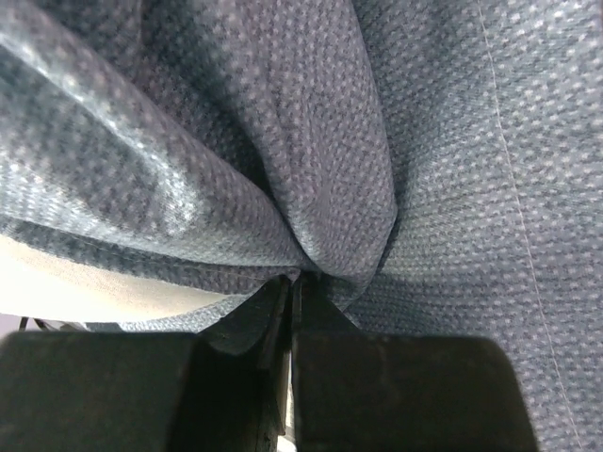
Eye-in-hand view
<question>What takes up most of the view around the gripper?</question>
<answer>Folded, textured grey fabric fills most of the view.</answer>
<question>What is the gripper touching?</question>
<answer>a piece of fabric</answer>
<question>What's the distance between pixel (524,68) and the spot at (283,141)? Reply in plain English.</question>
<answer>Roughly 6.0 centimetres in a straight line.</answer>
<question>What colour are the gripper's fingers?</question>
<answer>black</answer>
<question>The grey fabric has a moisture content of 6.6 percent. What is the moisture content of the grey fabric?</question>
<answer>6.6 percent</answer>
